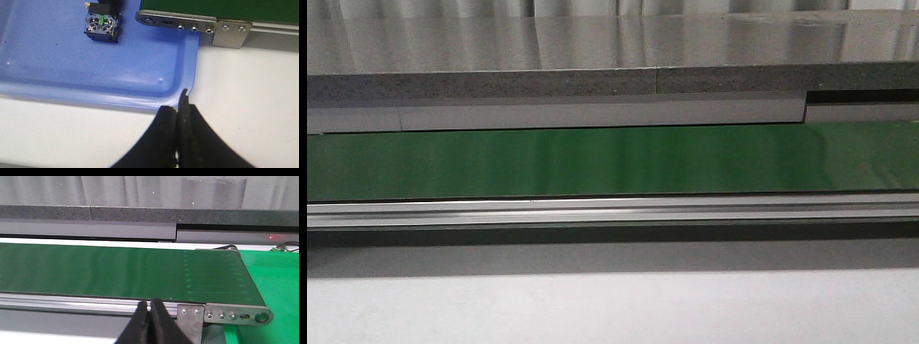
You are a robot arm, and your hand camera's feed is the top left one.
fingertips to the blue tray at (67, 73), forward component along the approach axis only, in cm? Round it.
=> 20 cm
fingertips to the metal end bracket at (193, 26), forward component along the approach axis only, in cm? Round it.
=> 17 cm
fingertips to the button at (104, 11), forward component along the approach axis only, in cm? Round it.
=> 21 cm
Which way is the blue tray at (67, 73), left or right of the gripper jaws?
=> left
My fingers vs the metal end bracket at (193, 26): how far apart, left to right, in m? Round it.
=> right 0.02 m
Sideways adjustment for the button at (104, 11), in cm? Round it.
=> left 8 cm
